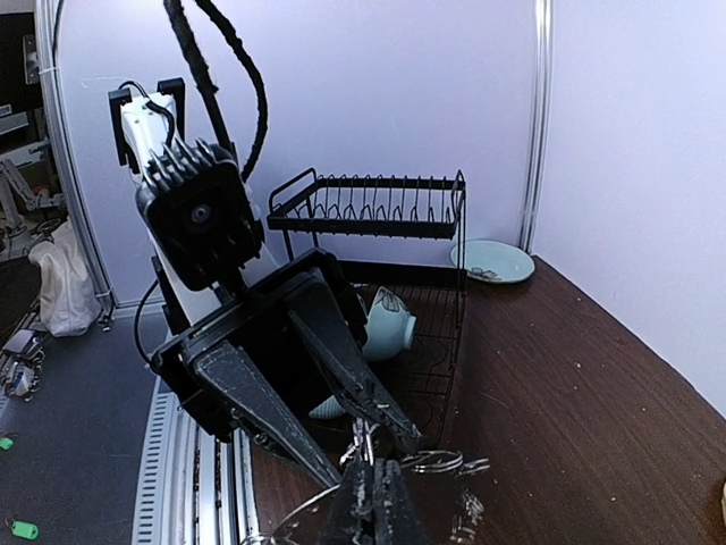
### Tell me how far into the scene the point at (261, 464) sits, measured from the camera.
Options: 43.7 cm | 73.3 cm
43.7 cm

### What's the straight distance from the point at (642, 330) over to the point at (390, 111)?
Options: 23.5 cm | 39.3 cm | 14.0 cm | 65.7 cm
65.7 cm

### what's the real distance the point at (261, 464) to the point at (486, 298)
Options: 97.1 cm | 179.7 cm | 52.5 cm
52.5 cm

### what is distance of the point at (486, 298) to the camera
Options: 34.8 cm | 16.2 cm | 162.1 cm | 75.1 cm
75.1 cm

